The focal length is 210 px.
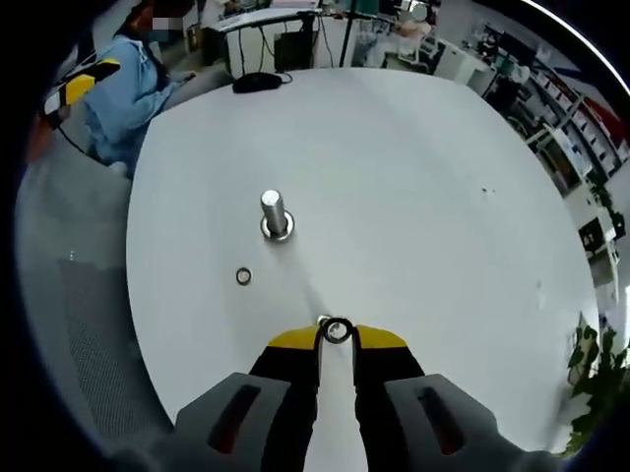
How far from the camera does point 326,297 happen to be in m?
0.20

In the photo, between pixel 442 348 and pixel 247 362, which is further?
pixel 442 348

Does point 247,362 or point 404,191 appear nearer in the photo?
point 247,362

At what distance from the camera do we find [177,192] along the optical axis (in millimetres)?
233

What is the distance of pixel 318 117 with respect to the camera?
1.057ft

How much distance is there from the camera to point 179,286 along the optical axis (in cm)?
18.5

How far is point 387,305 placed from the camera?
0.674ft

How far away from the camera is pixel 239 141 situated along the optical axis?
0.28 m

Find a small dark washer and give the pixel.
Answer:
[337,329]

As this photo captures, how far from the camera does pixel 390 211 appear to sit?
254mm

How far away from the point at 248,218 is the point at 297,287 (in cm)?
9.9

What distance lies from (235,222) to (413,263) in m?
0.21

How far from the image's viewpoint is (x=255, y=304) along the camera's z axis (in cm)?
19.1

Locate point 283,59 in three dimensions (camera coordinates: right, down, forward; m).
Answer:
(-0.441, -1.668, 1.413)

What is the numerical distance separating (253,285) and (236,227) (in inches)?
2.80

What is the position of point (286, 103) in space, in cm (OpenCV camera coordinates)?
(-8.3, -25.2, 33.6)

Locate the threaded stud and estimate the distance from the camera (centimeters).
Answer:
(275, 210), 17.4 centimeters

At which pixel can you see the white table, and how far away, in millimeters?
(413, 197), 270 millimeters

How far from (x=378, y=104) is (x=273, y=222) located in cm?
35.3
